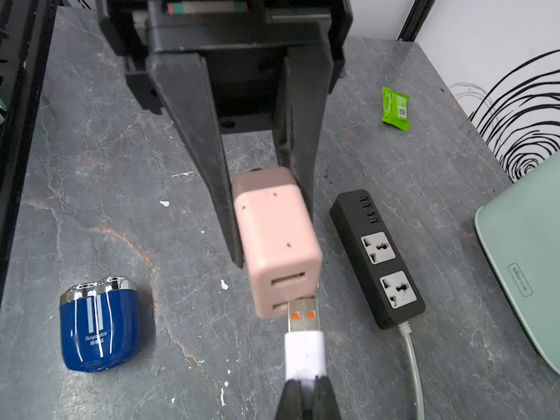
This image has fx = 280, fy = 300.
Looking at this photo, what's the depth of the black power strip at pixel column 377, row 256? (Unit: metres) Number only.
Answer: 0.325
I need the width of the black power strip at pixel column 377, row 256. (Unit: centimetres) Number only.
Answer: 5.6
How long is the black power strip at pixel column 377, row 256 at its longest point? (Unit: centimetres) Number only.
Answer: 15.6
